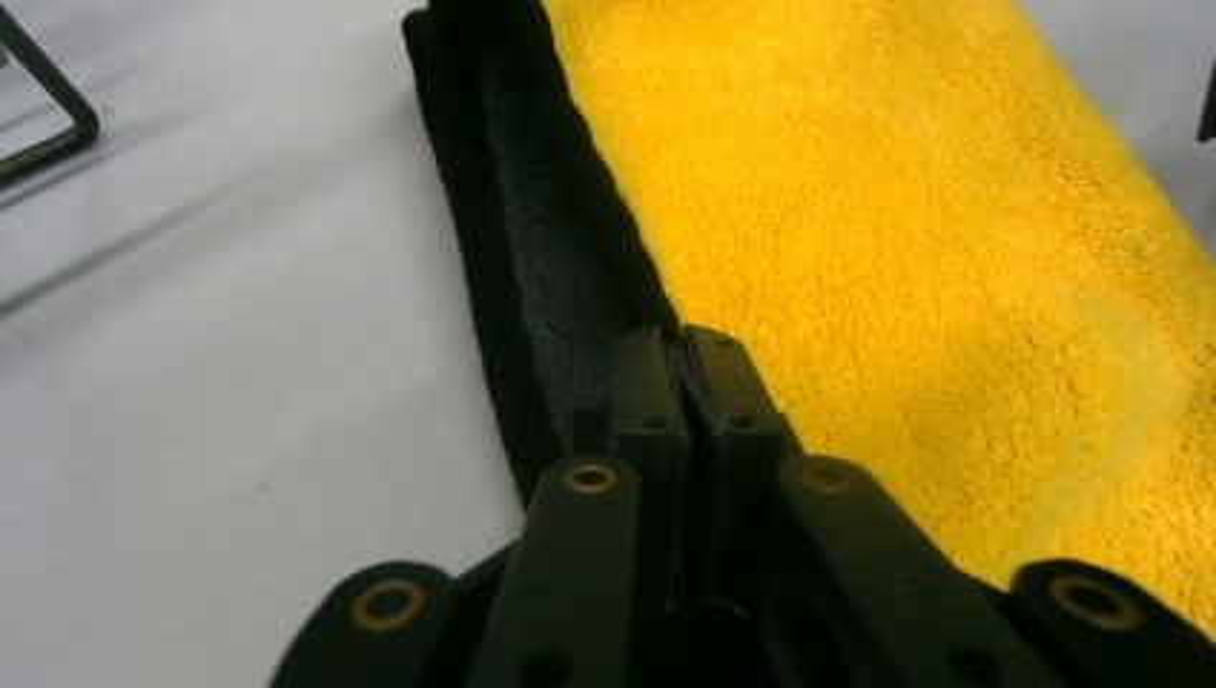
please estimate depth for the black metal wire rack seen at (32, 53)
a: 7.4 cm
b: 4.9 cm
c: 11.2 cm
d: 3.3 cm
c
